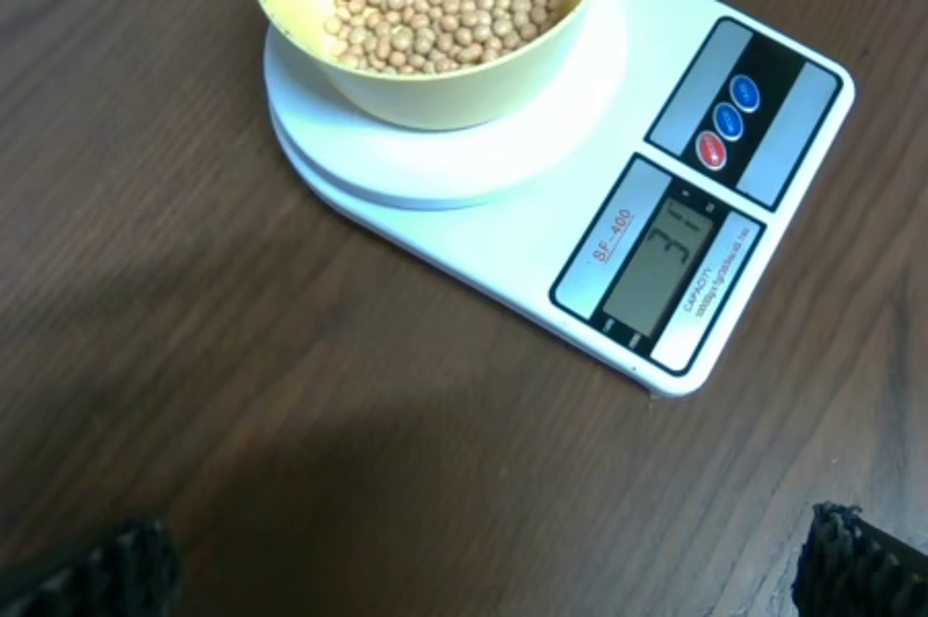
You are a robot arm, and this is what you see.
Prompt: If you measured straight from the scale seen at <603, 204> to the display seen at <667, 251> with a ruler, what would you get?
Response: 2.9 cm.

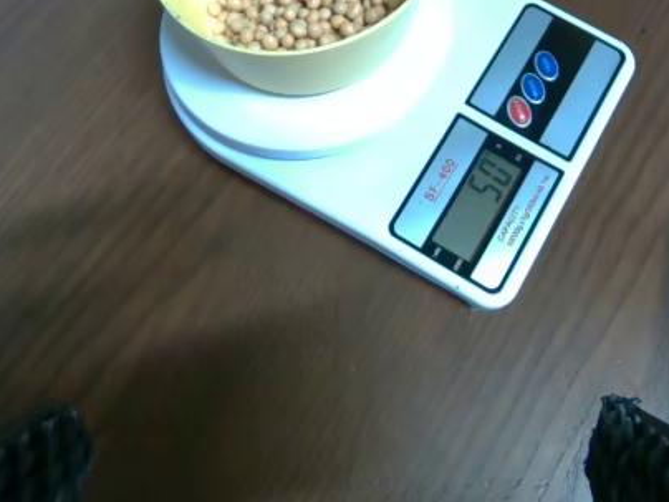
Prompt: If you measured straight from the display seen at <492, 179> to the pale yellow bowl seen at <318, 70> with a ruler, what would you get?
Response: 9.2 cm.

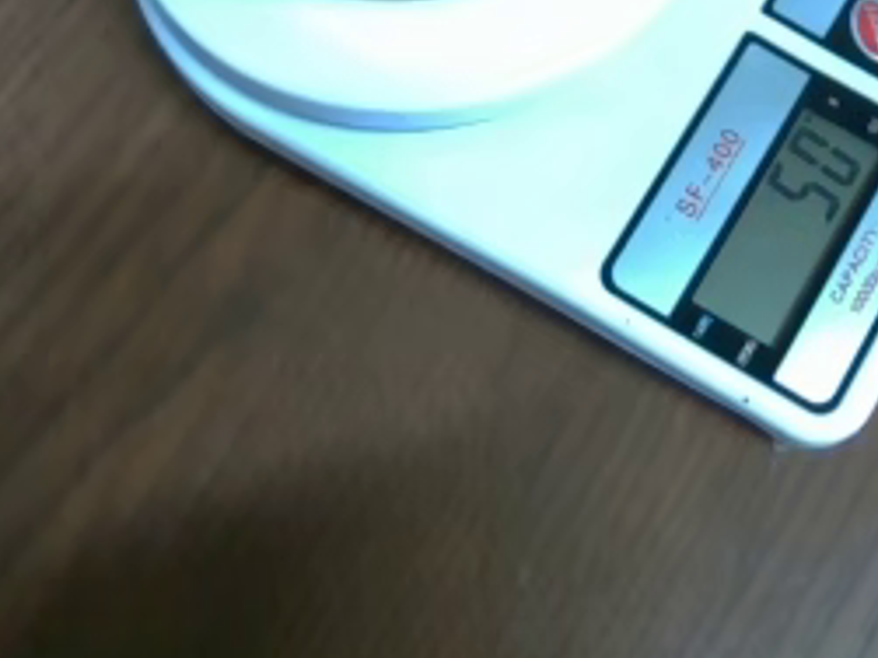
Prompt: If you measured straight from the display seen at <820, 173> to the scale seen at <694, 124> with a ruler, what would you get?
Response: 2.9 cm.

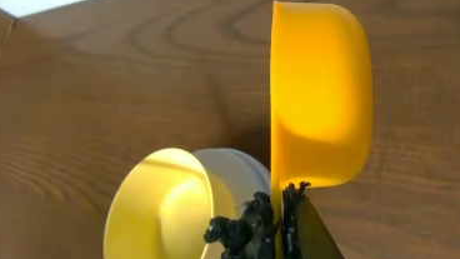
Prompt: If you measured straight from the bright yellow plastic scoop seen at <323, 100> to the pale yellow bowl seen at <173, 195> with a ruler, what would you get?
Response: 30.2 cm.

